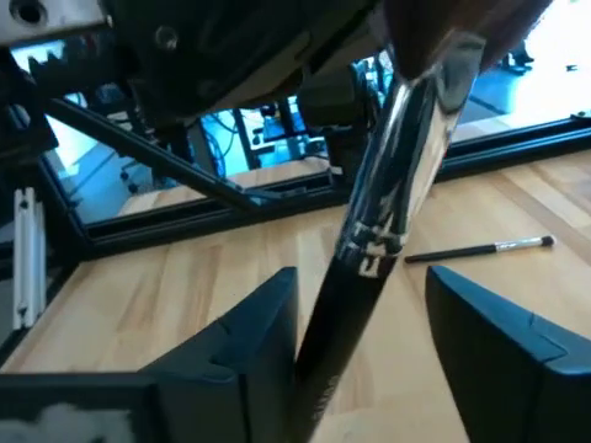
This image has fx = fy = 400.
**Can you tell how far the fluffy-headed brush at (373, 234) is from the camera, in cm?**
7.4 centimetres.

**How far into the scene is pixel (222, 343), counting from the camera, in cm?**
Depth: 6.6 centimetres.

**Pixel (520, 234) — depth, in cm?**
It's roughly 36.1 centimetres from the lens.

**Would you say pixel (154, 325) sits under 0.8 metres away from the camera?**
yes

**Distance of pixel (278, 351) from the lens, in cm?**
Close to 8.2 centimetres.

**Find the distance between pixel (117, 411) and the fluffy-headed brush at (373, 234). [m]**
It comes to 0.051 metres.

